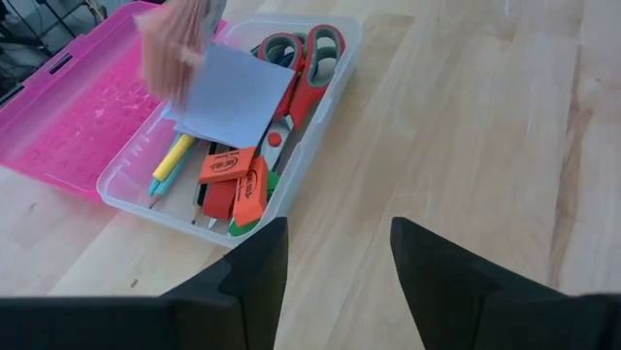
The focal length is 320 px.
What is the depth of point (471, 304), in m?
0.062
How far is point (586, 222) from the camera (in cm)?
17.8
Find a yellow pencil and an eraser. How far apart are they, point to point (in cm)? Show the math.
Yellow pencil: pixel (178, 151), depth ≈ 23.7 cm
Eraser: pixel (225, 165), depth ≈ 21.3 cm
Offset across the image ≈ 4.5 cm
Depth offset = 23.7 − 21.3 = 2.4 cm
Total distance = √(offset across the image² + depth offset²) = √(4.5² + 2.4²) = 5.1 cm
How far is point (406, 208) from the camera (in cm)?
20.1
